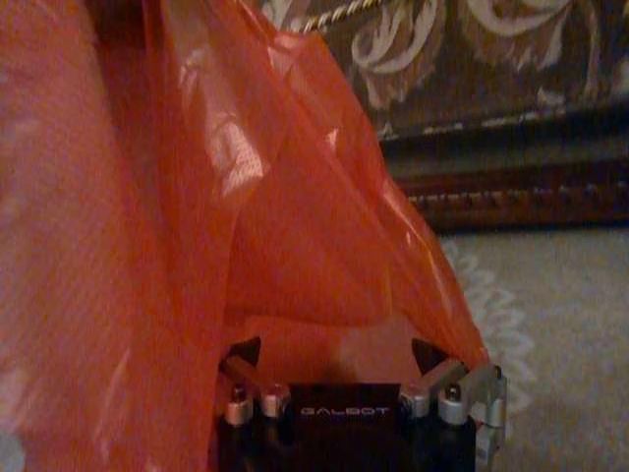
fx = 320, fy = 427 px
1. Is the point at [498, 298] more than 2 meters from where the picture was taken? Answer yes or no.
no
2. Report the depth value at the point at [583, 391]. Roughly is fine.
roughly 0.48 meters
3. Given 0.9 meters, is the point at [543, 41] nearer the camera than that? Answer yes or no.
yes
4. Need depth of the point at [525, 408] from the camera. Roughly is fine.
roughly 0.49 meters
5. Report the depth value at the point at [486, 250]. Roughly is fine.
roughly 0.70 meters
